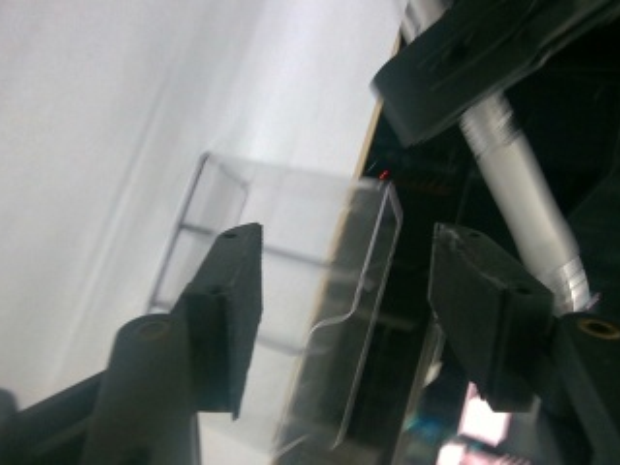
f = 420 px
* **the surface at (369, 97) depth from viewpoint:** 48.4 centimetres
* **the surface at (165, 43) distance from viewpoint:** 18.3 centimetres
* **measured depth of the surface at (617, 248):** 198.8 centimetres
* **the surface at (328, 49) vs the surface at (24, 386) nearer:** The surface at (24, 386)
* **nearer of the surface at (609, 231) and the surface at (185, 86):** The surface at (185, 86)
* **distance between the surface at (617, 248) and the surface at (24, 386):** 240.9 centimetres
